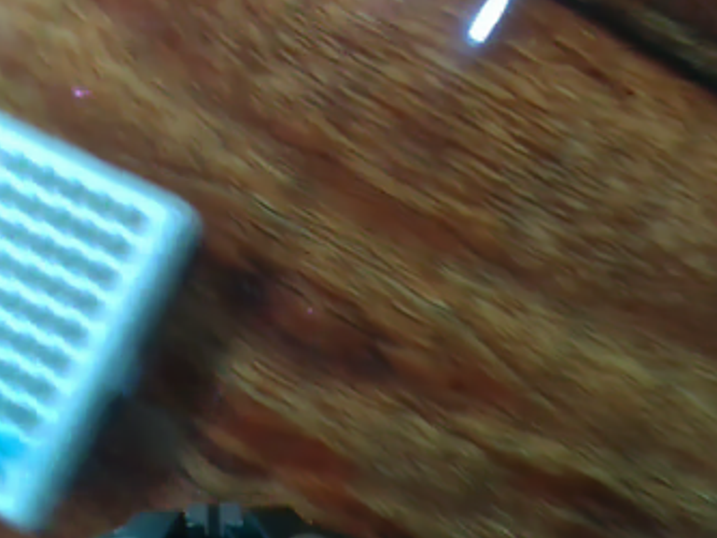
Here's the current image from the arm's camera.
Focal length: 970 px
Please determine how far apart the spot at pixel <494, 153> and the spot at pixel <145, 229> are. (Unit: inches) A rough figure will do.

I get 6 inches.

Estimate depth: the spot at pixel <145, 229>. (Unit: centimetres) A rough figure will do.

Maybe 31 centimetres.

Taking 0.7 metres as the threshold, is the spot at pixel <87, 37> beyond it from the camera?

No.

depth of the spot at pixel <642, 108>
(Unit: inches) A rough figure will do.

It's about 15 inches away.

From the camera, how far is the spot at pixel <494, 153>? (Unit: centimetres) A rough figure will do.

38 centimetres, roughly.

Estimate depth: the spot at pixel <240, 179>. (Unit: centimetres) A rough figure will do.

Around 37 centimetres.

